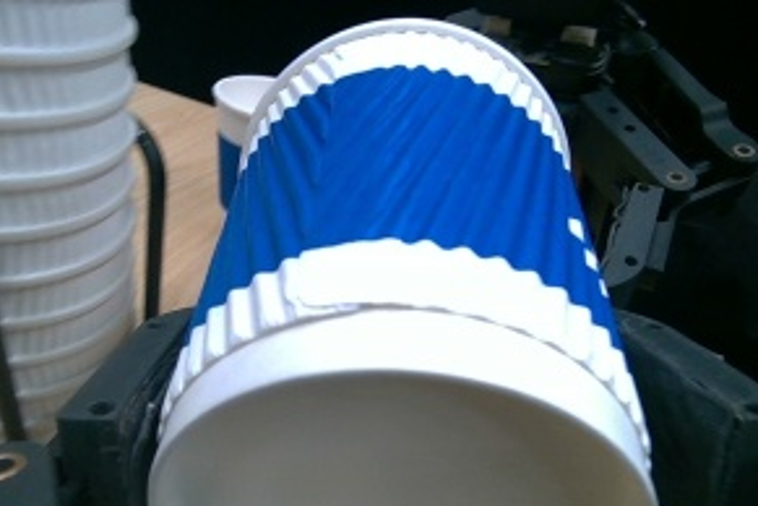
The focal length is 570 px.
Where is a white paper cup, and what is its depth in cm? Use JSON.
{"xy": [399, 481], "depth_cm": 6.7}
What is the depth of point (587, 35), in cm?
16.8
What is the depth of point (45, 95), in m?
0.133
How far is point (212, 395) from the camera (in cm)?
6.1
